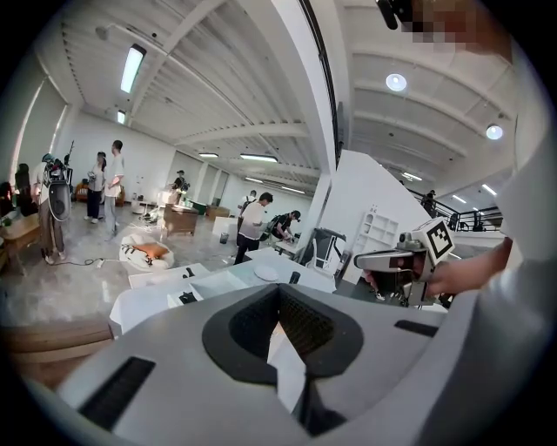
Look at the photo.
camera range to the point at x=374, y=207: 3.20 m.
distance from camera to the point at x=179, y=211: 2.72 m.
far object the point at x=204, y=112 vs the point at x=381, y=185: The point at x=381, y=185.
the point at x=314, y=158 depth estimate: 2.95 m.
